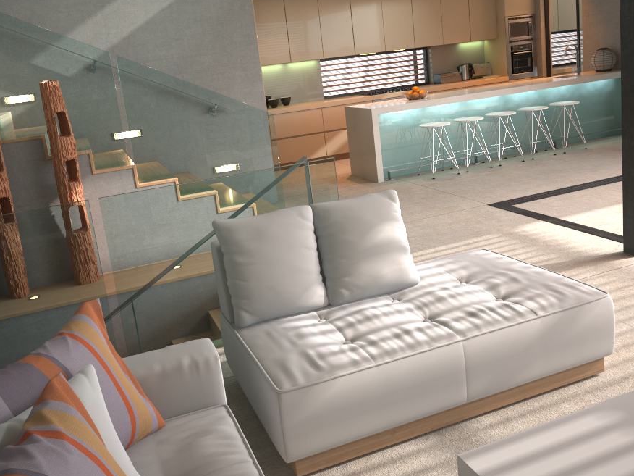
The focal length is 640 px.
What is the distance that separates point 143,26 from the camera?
6.39 m

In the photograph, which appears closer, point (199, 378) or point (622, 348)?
point (199, 378)

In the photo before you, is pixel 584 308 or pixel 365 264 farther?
pixel 365 264

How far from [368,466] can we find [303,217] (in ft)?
3.72

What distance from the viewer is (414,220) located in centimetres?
589

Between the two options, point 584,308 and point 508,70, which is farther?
point 508,70

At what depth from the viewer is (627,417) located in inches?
87.6

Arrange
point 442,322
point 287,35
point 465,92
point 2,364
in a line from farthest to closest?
point 287,35 > point 465,92 > point 2,364 > point 442,322

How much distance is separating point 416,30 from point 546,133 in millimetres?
2730

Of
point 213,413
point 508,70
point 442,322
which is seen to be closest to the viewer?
point 213,413

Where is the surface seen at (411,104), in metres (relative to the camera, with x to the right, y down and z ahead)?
(1.15, -1.61, 7.66)

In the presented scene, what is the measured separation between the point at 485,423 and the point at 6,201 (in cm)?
393

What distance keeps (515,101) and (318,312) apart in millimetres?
6313

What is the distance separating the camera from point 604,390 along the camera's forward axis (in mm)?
2852

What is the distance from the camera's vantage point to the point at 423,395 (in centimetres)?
258

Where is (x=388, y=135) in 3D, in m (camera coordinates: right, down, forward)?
(0.88, -1.27, 7.83)

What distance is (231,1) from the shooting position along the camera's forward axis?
6.64m

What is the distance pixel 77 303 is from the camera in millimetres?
3388

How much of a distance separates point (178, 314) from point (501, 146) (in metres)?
6.07

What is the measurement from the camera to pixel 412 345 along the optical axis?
2579mm

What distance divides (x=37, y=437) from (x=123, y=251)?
2078 mm

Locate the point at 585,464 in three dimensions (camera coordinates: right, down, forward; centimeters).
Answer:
(82, 69, 202)

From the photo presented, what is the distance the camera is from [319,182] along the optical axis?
3726mm
